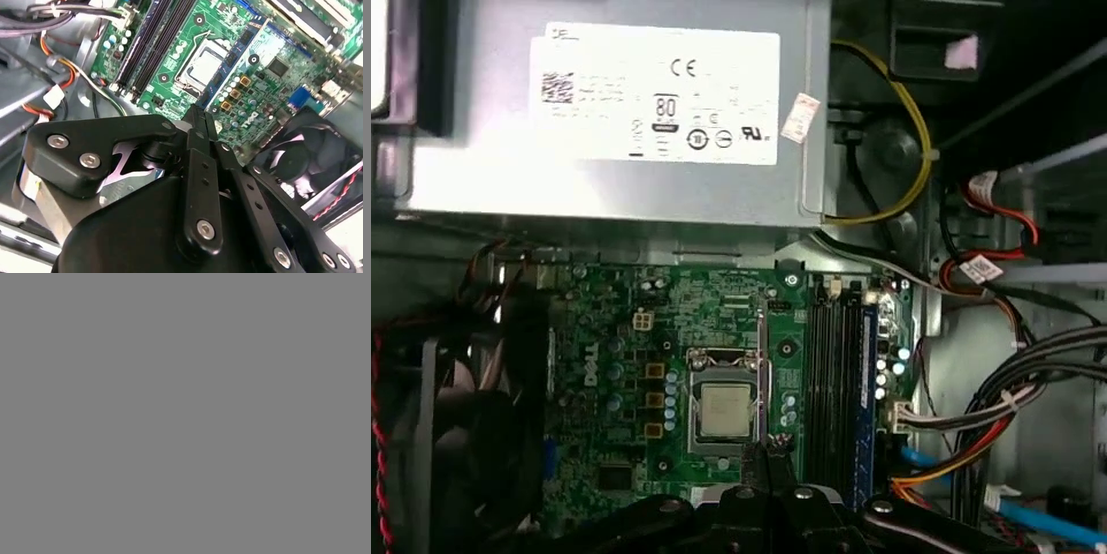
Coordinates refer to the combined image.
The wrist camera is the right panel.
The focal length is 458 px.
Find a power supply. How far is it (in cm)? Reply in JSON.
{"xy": [636, 105], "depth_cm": 14.3}
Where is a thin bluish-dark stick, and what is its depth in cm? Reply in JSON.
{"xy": [866, 375], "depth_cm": 27.0}
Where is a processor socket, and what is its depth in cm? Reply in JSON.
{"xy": [724, 408], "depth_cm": 28.0}
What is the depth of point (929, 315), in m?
0.297
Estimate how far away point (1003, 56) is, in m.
0.209
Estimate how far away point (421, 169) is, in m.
0.139
